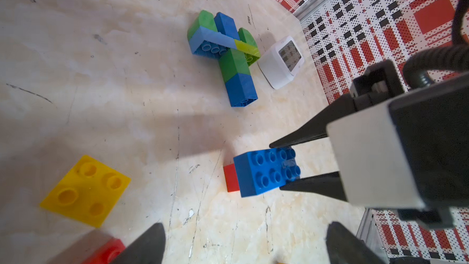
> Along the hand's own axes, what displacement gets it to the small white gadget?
right 72 mm; up 42 mm; forward 311 mm
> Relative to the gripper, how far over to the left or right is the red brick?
left 19 mm
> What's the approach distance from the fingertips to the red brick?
116 mm
